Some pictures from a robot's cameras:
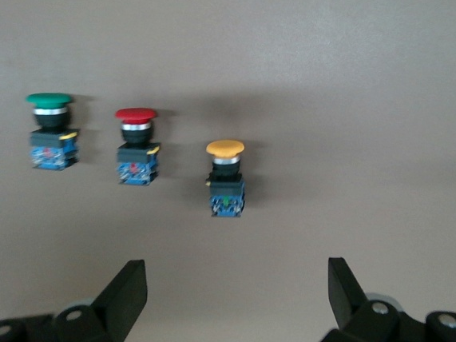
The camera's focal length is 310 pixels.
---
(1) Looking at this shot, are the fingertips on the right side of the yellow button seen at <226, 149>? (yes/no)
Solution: yes
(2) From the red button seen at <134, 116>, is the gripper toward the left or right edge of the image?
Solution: right
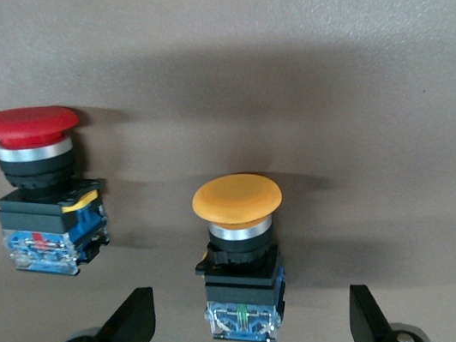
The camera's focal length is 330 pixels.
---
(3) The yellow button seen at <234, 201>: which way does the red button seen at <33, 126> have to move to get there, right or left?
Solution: right
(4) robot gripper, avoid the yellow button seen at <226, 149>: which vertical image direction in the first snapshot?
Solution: down
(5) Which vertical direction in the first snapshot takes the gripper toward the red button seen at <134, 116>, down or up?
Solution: up
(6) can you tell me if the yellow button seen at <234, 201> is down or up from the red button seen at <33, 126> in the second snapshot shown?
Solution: down
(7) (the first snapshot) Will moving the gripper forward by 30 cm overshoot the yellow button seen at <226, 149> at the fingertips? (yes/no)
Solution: yes
